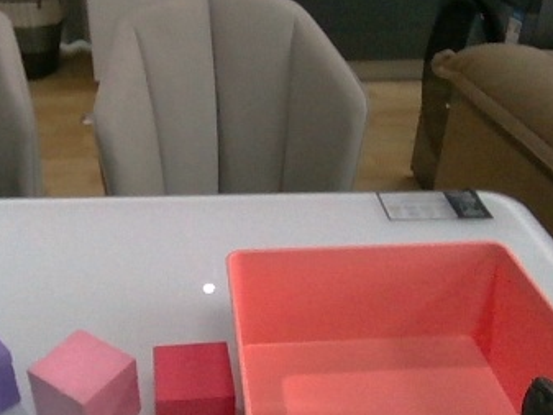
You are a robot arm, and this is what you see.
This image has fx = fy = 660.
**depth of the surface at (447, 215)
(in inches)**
34.3

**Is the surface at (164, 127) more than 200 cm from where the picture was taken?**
no

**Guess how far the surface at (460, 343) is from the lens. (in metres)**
0.634

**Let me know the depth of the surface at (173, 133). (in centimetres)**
113.2

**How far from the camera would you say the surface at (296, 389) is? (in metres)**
0.567

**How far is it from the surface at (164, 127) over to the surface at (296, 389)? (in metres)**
0.665

